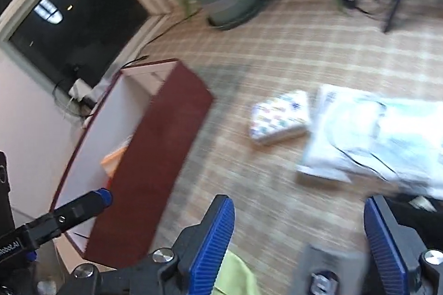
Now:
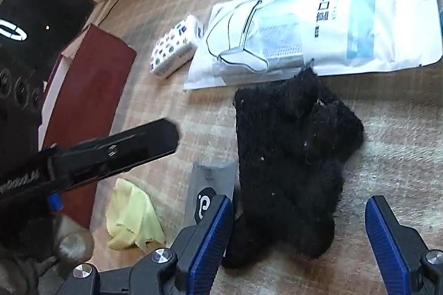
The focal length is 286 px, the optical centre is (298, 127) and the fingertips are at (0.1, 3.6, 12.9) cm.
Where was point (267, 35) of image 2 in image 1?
[395, 147]
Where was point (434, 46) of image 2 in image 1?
out of view
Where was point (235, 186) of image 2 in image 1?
[361, 275]
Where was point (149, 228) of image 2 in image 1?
out of view
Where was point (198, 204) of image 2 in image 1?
[310, 281]
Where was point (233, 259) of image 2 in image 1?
out of view
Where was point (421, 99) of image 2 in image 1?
out of view
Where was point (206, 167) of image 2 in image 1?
[324, 251]
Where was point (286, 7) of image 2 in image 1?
[413, 124]
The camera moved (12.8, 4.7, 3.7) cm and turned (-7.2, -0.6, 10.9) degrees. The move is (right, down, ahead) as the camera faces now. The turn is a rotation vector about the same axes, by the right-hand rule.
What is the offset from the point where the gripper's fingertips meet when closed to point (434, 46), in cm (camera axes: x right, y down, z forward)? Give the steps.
Same point in image 1: out of view, so can't triangulate
Depth by eye ~ 15.9 cm
Right of the camera ~ 8.5 cm
Down from the camera ~ -5.1 cm
From the fingertips = (right, down, depth) - fingertips = (8.5, -5.1, 15.9) - (0.1, 3.6, 12.9) = (8.4, -8.7, 3.0) cm
Between the fingers? no
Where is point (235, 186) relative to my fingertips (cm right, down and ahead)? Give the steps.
Same point in image 1: (361, 275)
Lens distortion: too large to triangulate
Depth by eye ~ 20.7 cm
Right of the camera ~ -4.7 cm
Down from the camera ~ 4.4 cm
From the fingertips = (right, down, depth) - fingertips = (-4.7, 4.4, 20.7) - (0.1, 3.6, 12.9) = (-4.8, 0.8, 7.8) cm
Between the fingers? no
